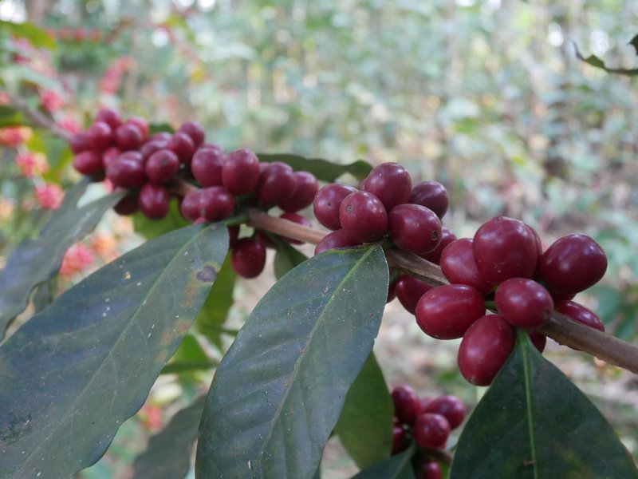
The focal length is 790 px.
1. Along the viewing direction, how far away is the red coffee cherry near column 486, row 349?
Roughly 6.3 inches.
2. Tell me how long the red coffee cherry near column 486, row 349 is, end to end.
Roughly 0.6 inches.
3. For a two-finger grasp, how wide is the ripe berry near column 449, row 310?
Roughly 0.5 inches.
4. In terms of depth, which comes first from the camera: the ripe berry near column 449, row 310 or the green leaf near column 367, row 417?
The ripe berry.
